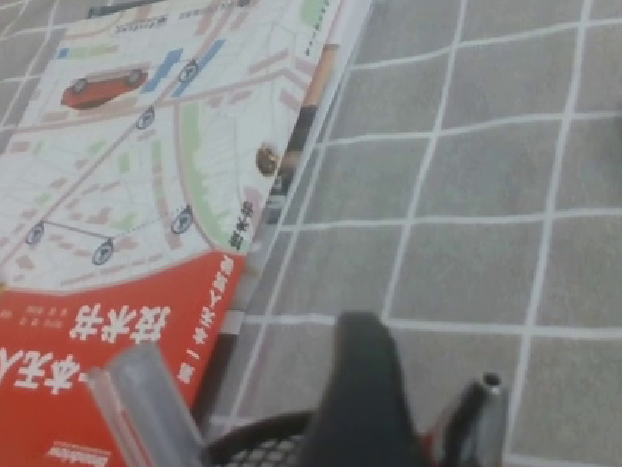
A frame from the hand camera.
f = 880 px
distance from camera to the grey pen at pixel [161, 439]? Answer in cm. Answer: 14.6 centimeters.
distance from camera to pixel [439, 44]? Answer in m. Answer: 0.350 meters.
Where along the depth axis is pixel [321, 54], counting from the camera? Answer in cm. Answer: 37.5 centimeters.
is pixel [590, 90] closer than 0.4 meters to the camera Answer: Yes.
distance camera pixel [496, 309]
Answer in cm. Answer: 27.3 centimeters.
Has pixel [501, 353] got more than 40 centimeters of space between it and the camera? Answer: No.
